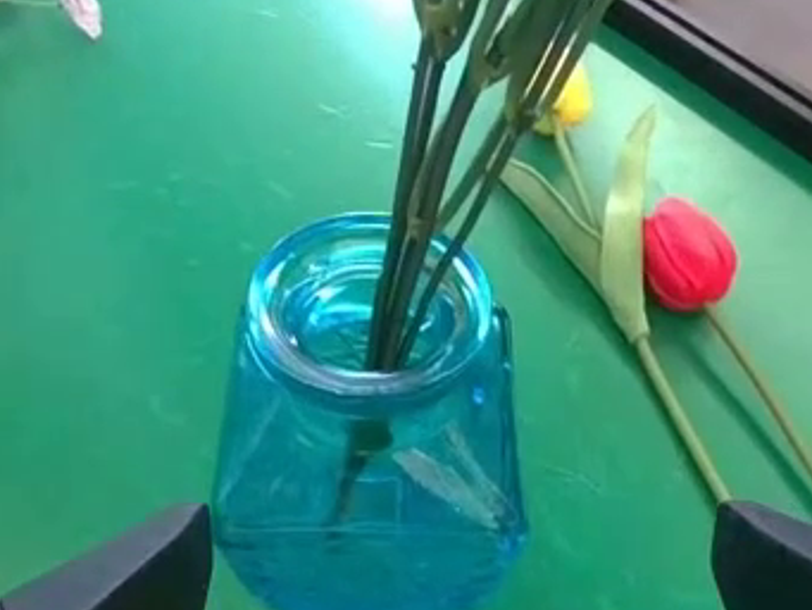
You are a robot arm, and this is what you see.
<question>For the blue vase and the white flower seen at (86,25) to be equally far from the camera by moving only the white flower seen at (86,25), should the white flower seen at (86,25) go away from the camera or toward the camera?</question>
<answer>toward the camera</answer>
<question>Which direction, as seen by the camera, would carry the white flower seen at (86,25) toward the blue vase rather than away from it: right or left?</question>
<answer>right</answer>
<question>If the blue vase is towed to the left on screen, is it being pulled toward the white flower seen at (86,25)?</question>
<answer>yes</answer>
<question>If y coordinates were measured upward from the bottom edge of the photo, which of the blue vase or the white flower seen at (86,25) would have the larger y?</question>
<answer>the white flower</answer>
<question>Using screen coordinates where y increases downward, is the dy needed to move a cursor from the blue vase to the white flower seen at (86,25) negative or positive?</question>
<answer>negative</answer>
